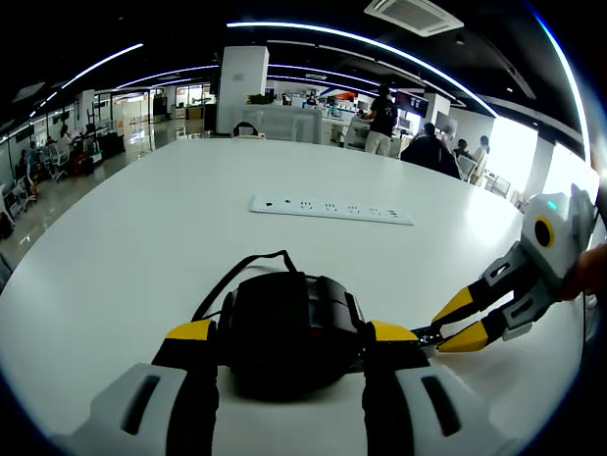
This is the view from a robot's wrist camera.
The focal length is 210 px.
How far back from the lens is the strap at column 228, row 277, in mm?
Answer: 195 mm.
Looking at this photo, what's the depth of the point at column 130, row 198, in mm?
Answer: 298 mm.
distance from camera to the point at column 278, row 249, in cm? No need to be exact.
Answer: 25 cm.
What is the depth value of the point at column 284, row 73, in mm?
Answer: 4928 mm.
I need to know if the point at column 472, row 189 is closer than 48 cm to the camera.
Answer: No.
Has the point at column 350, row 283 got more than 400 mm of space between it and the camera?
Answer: No.
